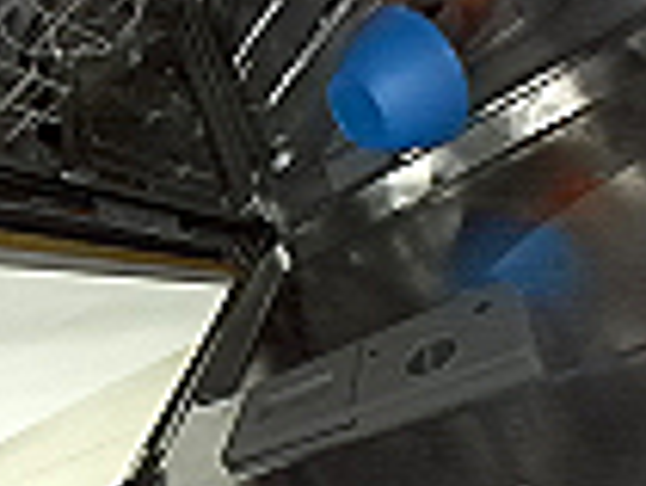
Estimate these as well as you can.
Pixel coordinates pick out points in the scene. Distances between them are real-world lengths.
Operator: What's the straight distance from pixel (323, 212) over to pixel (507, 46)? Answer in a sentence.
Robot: Pixel (507, 46) lies at a distance from pixel (323, 212) of about 296 millimetres.
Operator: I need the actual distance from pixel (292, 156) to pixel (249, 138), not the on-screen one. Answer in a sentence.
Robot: The direct distance between pixel (292, 156) and pixel (249, 138) works out to 67 millimetres.
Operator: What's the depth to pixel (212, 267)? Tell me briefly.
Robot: Measured from the camera, pixel (212, 267) is 647 millimetres away.
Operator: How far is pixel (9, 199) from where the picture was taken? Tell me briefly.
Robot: Pixel (9, 199) has a depth from the camera of 468 millimetres.
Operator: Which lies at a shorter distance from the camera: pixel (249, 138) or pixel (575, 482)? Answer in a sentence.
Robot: Looking at pixel (249, 138) and pixel (575, 482), the camera sits closer to pixel (575, 482).
